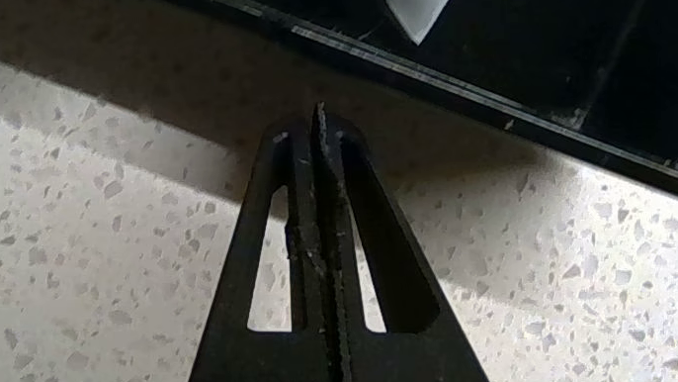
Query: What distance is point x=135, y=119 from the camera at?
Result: Point x=135, y=119 sits about 0.161 m away.
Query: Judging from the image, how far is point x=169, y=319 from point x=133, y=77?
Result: My estimate is 0.066 m.
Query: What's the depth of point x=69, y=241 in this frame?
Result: Point x=69, y=241 sits about 0.165 m away.
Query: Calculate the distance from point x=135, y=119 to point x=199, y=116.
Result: Looks like 0.016 m.
